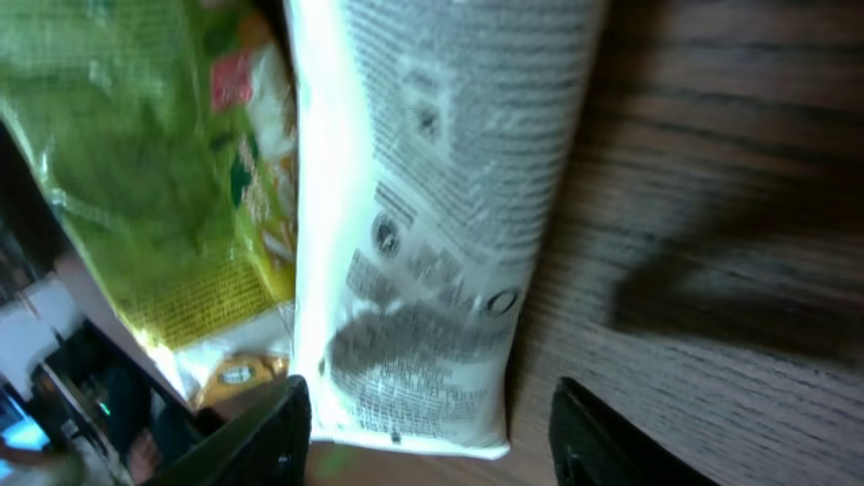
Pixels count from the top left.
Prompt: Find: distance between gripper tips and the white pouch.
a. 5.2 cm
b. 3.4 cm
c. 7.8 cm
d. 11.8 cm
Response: a

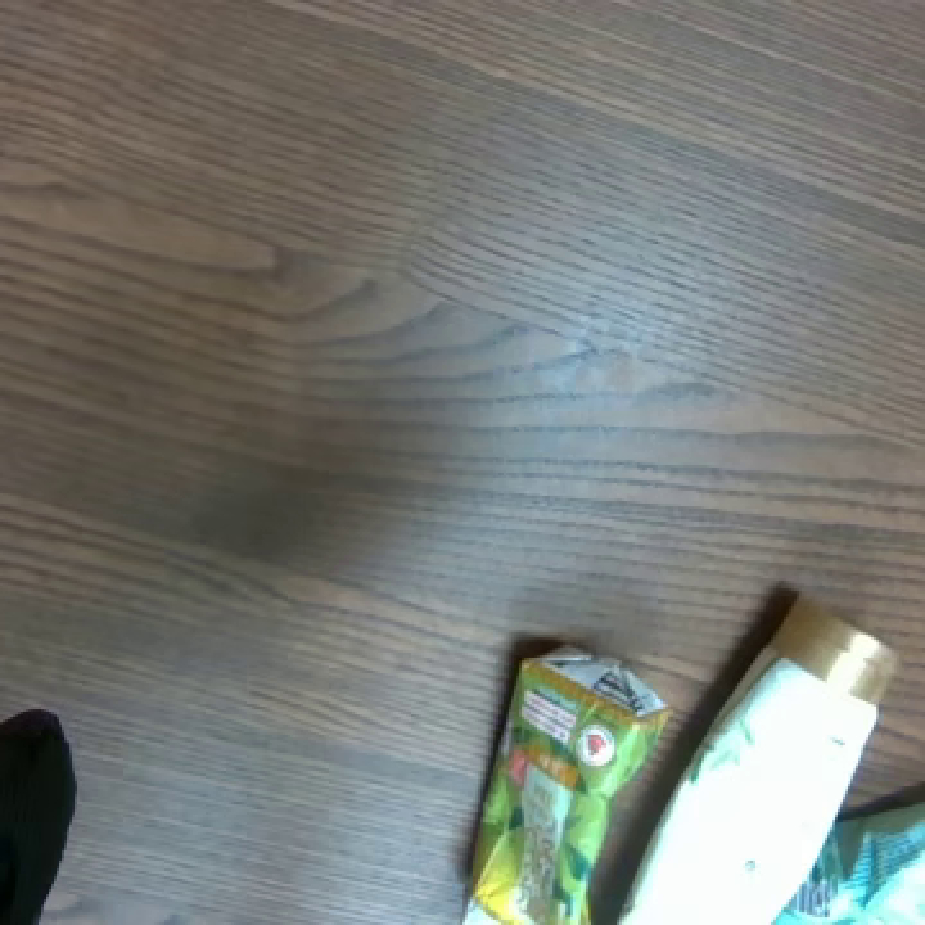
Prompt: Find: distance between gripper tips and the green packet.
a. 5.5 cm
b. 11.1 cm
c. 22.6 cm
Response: c

